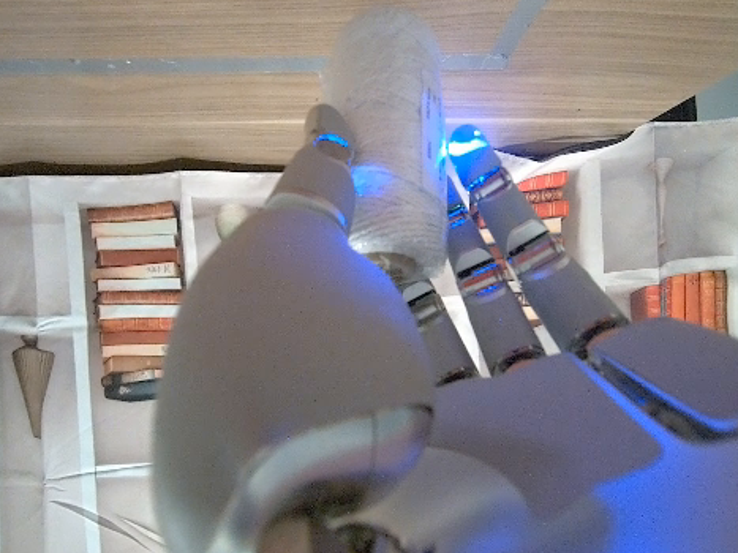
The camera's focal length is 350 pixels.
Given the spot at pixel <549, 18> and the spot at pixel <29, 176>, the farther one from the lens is the spot at pixel <29, 176>.
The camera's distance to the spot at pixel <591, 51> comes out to 28.2cm.
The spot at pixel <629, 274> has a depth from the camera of 48.5cm.
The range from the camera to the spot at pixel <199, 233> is 49.0cm.
